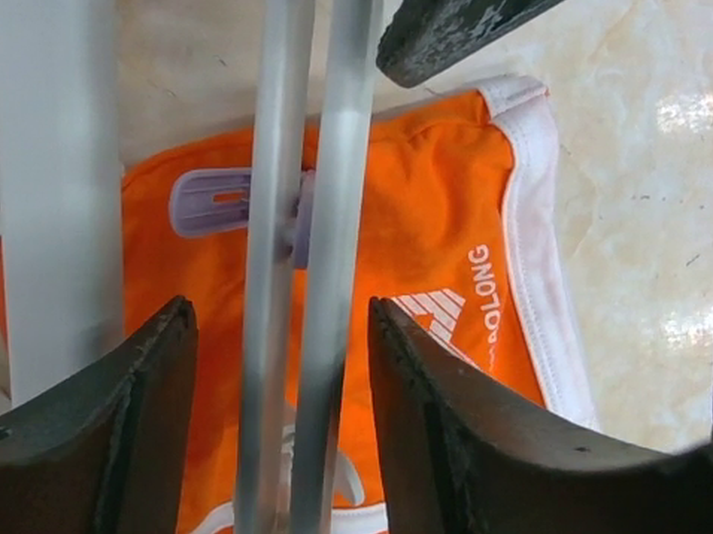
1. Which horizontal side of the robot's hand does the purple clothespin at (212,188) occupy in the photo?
Left.
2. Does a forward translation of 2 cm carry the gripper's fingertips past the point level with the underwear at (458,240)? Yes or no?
No.
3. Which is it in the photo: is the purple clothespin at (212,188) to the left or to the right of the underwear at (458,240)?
Left.
